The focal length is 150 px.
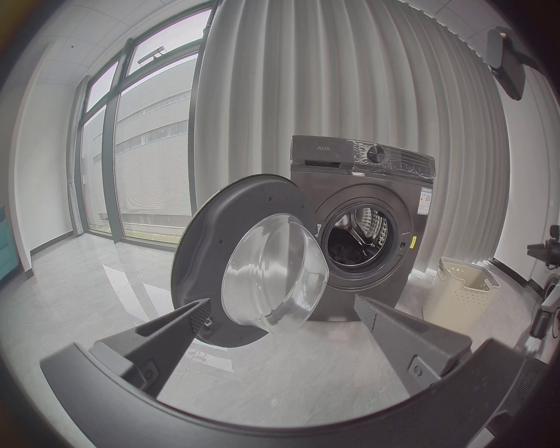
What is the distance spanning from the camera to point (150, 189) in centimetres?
128.9

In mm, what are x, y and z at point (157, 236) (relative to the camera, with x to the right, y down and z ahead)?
(-1421, 148, 1478)

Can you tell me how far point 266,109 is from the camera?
0.767 m

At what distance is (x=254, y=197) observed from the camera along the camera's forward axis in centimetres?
26.9

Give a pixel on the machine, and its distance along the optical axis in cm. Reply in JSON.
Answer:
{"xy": [361, 228], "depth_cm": 82.1}

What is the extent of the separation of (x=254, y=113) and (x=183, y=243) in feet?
3.000

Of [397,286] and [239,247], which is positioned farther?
[397,286]

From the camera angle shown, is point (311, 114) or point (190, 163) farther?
point (190, 163)

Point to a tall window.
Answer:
(141, 152)

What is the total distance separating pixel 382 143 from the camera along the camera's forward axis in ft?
2.579

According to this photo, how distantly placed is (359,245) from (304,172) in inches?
22.83

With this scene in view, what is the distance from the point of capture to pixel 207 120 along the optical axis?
82.0 cm

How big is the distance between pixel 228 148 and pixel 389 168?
0.844 meters

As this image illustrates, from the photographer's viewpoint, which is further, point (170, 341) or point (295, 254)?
point (295, 254)

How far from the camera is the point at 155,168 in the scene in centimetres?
120.5

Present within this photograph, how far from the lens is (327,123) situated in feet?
2.598

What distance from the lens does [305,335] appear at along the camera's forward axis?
62.0cm

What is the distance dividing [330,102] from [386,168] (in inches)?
25.08

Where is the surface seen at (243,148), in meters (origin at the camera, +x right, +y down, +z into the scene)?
(-0.223, -0.475, 0.883)
